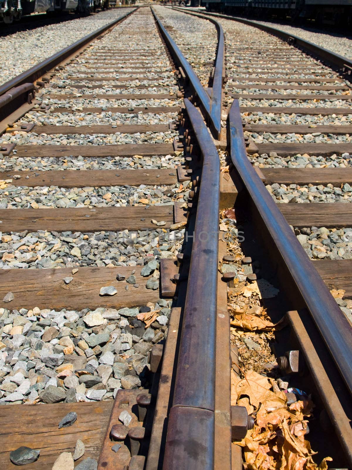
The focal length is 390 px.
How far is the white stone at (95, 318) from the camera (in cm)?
175.6
